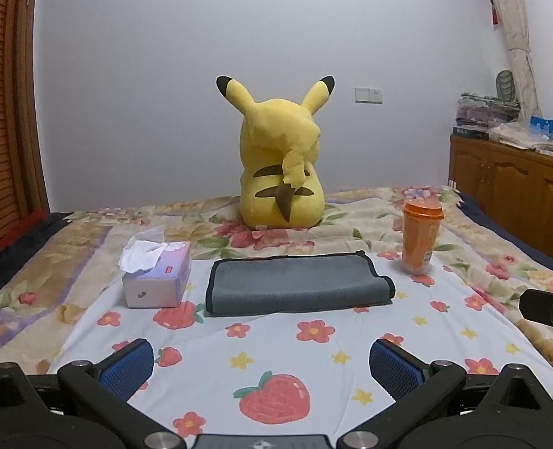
The camera is separated from the white strawberry-print cloth at (283,358) by 39 cm.
Looking at the yellow plush toy at (283,155) and the lid at (423,210), what sits nearer the lens is the lid.
In terms of distance to the camera, between the black hem at (240,314) and the wooden cabinet at (540,200) the larger belongs to the wooden cabinet.
The lid at (423,210) and the yellow plush toy at (283,155) sit about 40 cm from each other.
From the lens, the tissue box at (157,277) is about 49 cm away.
Point (260,343) has a depth from the camera of 42 cm.
The depth of point (477,79) is 182 cm.
